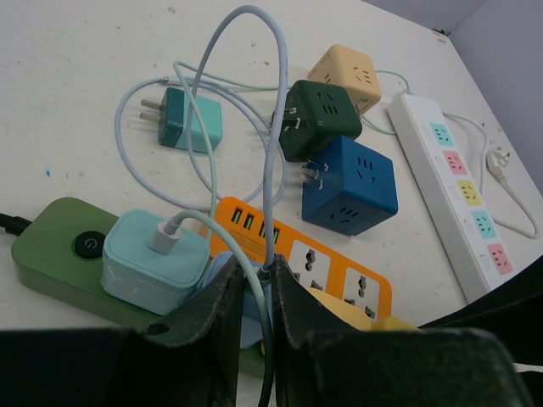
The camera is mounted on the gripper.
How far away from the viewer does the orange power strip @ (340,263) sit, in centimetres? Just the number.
25.5
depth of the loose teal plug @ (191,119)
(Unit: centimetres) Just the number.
24.7
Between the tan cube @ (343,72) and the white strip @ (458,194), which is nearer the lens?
tan cube
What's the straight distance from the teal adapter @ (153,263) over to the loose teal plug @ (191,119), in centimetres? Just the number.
13.6
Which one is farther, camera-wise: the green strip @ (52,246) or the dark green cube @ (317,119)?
dark green cube
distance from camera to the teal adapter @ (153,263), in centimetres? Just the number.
14.7
